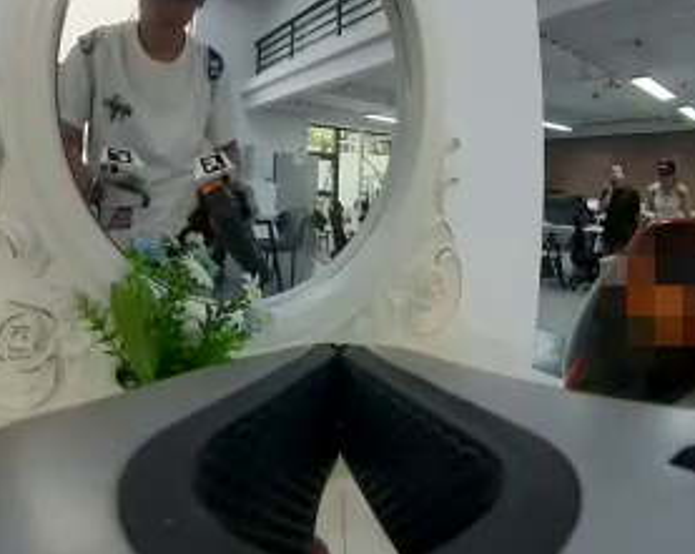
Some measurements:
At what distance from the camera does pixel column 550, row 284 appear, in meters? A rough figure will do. 4.86m
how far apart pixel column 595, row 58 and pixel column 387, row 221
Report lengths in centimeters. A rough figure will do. 444cm
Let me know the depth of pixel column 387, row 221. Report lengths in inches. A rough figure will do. 20in
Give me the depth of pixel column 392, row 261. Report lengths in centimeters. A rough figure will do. 52cm
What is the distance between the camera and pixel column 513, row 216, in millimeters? 708mm
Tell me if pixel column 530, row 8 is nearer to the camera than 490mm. no
